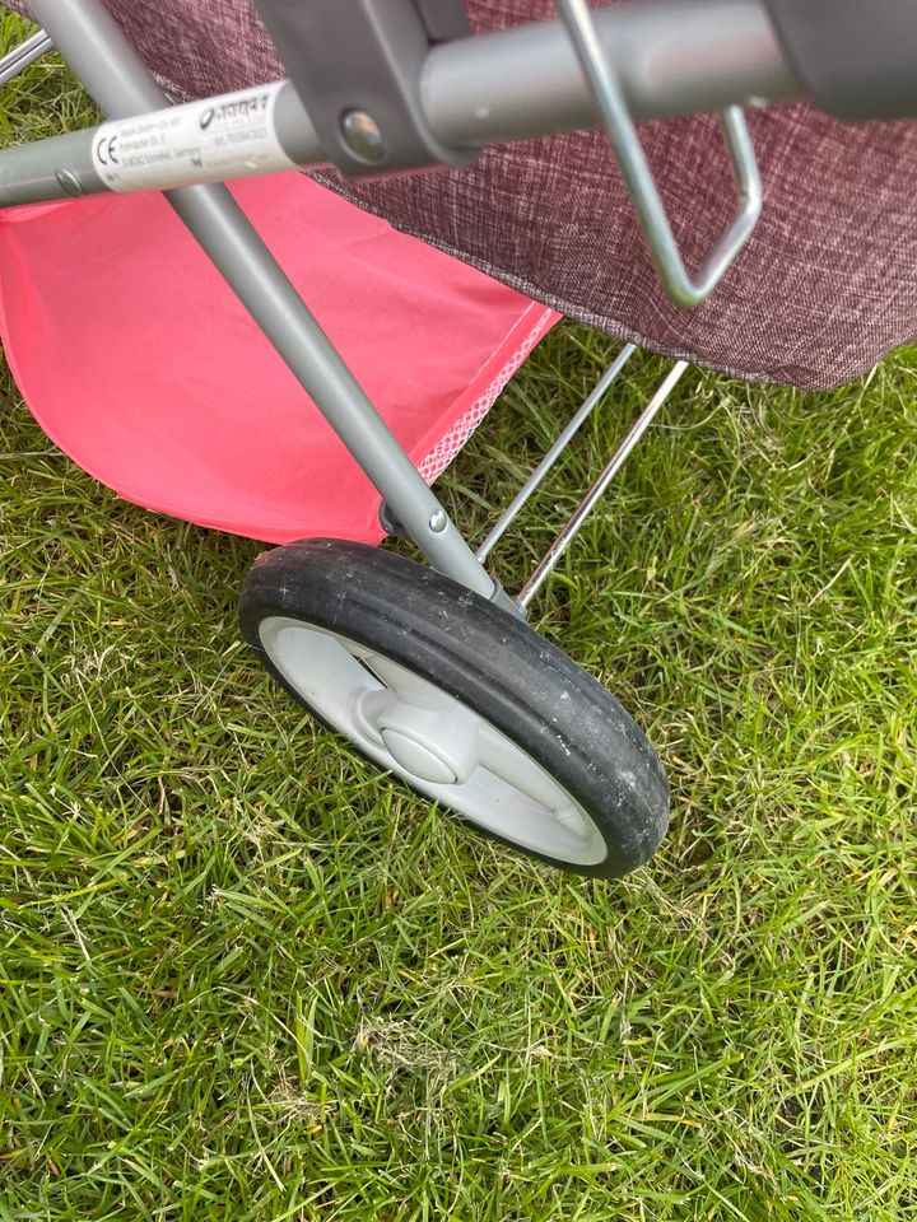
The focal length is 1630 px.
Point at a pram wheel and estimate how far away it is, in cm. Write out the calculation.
Location: (457, 704)
Edges: (255, 563), (660, 838)
Span in pixels = √((660 - 255)² + (838 - 563)²) = 490 px
Actual span ≈ 15.1 cm
Distance = focal length × actual span / span in pixels = 1630 × 15.1 / 490 = 50.2 cm
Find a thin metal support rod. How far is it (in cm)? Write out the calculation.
Location: (600, 488)
Edges: (521, 605), (684, 360)
Span in pixels = √((684 - 521)² + (605 - 360)²) = 294 px
Actual span ≈ 11.1 cm
Distance = focal length × actual span / span in pixels = 1630 × 11.1 / 294 = 61.5 cm
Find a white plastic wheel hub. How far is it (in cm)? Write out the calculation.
Location: (431, 741)
Edges: (263, 624), (604, 858)
Span in pixels = √((604 - 263)² + (858 - 624)²) = 414 px
Actual span ≈ 14.6 cm
Distance = focal length × actual span / span in pixels = 1630 × 14.6 / 414 = 57.5 cm
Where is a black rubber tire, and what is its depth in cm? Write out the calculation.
Location: (476, 676)
Edges: (274, 550), (668, 810)
Span in pixels = √((668 - 274)² + (810 - 550)²) = 472 px
Actual span ≈ 14.0 cm
Distance = focal length × actual span / span in pixels = 1630 × 14.0 / 472 = 48.3 cm
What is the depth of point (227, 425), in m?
0.66
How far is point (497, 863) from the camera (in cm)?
64.0
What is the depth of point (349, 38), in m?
0.34
